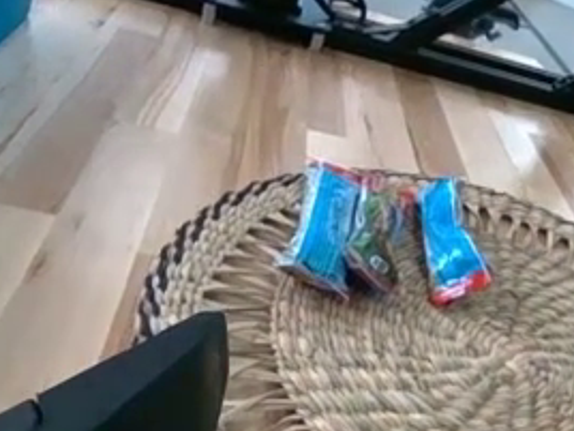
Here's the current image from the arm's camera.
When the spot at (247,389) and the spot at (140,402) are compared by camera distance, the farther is the spot at (247,389).
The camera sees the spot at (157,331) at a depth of 12.5 inches.
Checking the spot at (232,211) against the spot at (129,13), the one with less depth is the spot at (232,211).
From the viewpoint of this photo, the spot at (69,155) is 17.3 inches away.
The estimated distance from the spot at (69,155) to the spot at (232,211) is 4.1 inches.
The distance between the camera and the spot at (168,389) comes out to 3.4 inches.
